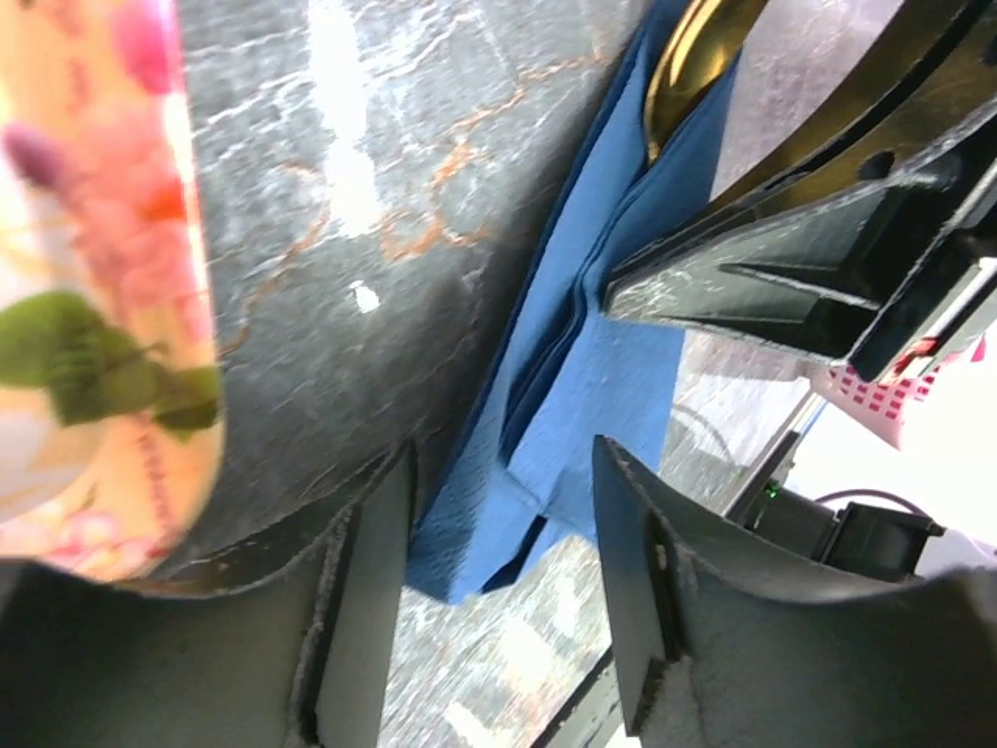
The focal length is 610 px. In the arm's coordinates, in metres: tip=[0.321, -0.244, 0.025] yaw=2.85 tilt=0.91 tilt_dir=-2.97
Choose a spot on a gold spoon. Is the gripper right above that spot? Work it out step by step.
Gold spoon: pixel (711, 31)
Spot straight below the gripper: (443, 422)
Error right in the picture ≈ 0.095 m
Error up in the picture ≈ 0.090 m
Picture right, in the arm's axes = (cos(yaw), sin(yaw)) = (cos(2.85), sin(2.85)) = (-0.958, 0.287)
Picture up, in the arm's axes = (-sin(yaw), cos(yaw)) = (-0.287, -0.958)
Move = error right · picture right + error up · picture up = 0.095 · (-0.958, 0.287) + 0.090 · (-0.287, -0.958) = (-0.117, -0.059) m
Target = tip + move = (0.321, -0.244) + (-0.117, -0.059) = (0.204, -0.303) m
Distance to move = √((-0.117)² + (-0.059)²) = 0.131 m
Lined up (within 0.02 m)? 0.131 ≥ 0.02, so no
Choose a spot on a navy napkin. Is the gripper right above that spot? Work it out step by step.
Navy napkin: pixel (580, 374)
Spot straight below the gripper: (443, 422)
Error right in the picture ≈ 0.055 m
Error up in the picture ≈ -0.006 m, after correcting for the viewing angle (in raw pixels, the point is above the landing spot)
Picture right, in the arm's axes = (cos(yaw), sin(yaw)) = (cos(2.85), sin(2.85)) = (-0.958, 0.287)
Picture up, in the arm's axes = (-sin(yaw), cos(yaw)) = (-0.287, -0.958)
Move = error right · picture right + error up · picture up = 0.055 · (-0.958, 0.287) + (-0.006) · (-0.287, -0.958) = (-0.051, 0.022) m
Target = tip + move = (0.321, -0.244) + (-0.051, 0.022) = (0.270, -0.222) m
Distance to move = √((-0.051)² + 0.022²) = 0.056 m
Lined up (within 0.02 m)? 0.056 ≥ 0.02, so no
